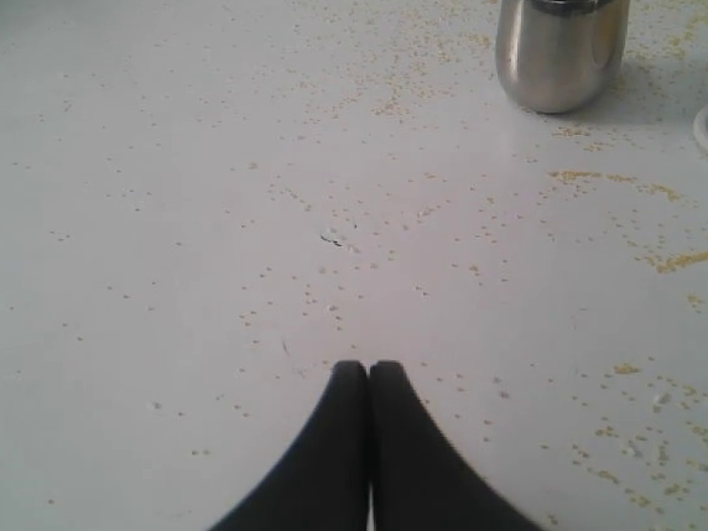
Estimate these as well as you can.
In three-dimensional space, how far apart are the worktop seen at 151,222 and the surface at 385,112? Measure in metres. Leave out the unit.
0.165
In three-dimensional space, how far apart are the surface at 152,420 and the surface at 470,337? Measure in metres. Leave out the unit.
0.144
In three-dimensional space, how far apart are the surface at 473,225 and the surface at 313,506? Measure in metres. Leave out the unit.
0.264
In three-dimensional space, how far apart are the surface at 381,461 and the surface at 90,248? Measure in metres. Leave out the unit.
0.301
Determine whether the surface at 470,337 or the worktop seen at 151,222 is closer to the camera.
surface at 470,337
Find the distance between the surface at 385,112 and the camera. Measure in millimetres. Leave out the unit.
401
